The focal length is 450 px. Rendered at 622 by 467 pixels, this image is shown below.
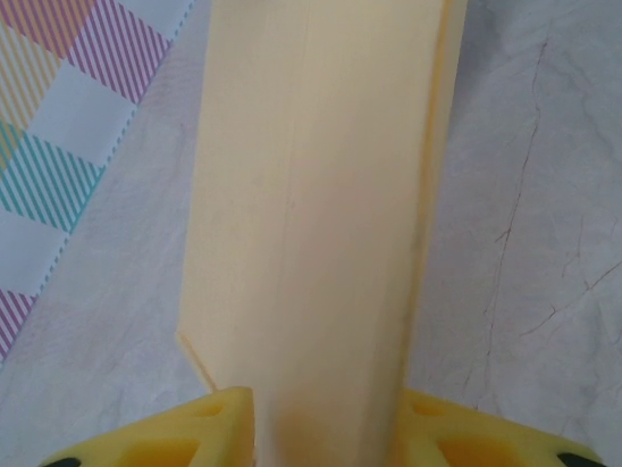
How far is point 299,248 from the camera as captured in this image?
102 mm

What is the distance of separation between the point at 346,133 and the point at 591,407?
13.7 cm

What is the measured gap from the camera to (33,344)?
462mm

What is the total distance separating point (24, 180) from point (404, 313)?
538 mm

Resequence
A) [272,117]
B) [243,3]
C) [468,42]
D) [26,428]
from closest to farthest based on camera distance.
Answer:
[272,117] → [243,3] → [468,42] → [26,428]

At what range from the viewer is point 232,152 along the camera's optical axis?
0.15 metres

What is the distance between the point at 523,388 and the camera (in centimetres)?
16.8

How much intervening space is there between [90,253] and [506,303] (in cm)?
40.8

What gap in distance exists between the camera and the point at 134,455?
0.223 feet

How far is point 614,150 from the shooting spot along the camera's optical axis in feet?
0.58

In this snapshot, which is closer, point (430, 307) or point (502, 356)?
point (502, 356)

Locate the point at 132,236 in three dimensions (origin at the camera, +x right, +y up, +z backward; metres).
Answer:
(-0.164, -0.003, -0.409)

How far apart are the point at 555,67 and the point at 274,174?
0.17 m

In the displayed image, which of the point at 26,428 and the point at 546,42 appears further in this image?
the point at 26,428

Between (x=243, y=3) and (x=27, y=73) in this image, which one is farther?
(x=27, y=73)

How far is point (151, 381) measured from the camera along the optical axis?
0.32 meters

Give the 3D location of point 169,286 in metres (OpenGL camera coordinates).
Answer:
(-0.109, -0.041, -0.342)

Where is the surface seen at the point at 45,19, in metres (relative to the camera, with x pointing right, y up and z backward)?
(-0.275, 0.221, -0.462)

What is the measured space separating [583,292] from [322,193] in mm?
128

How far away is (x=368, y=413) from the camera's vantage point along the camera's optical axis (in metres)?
0.07

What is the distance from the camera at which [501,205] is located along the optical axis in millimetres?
201

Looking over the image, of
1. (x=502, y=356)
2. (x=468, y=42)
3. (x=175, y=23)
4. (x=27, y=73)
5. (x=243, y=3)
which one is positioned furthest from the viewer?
(x=175, y=23)

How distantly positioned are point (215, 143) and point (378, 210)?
106 mm
